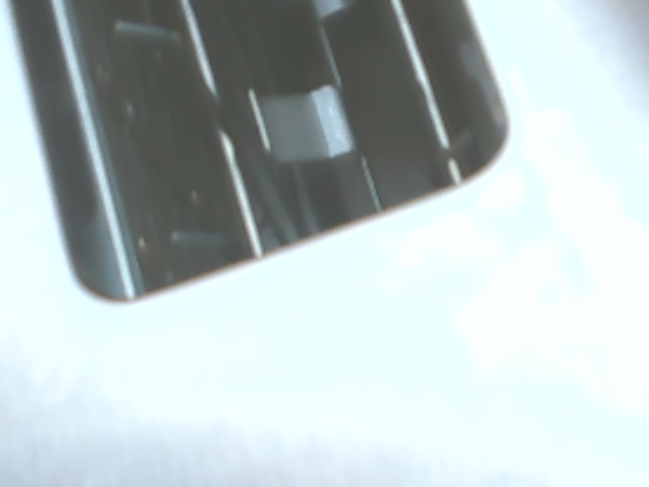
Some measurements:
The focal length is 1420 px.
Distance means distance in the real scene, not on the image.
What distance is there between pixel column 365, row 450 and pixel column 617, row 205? 2.7 cm
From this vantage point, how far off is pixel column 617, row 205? 11.0 cm
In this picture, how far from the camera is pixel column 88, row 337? 11.4 cm
